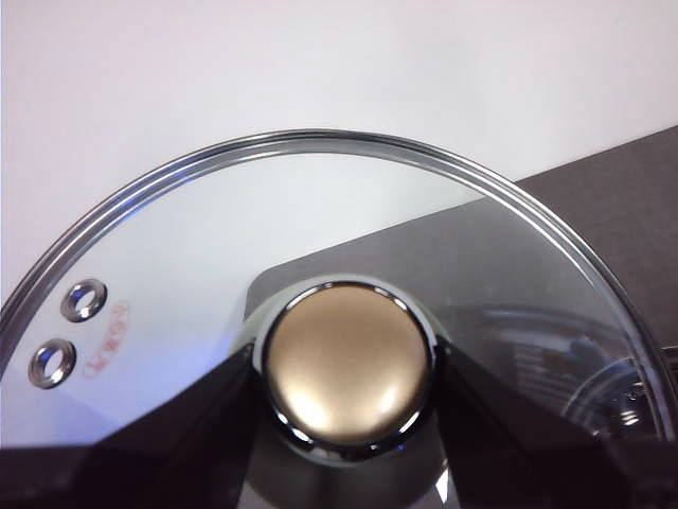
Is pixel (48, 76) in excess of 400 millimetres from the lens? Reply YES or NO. YES
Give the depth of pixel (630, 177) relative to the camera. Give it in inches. ~29 inches
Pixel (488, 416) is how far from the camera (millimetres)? ~89 millimetres
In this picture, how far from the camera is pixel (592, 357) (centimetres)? ~19 centimetres
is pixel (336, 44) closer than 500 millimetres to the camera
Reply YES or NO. NO
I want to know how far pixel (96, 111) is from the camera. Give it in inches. ~29 inches
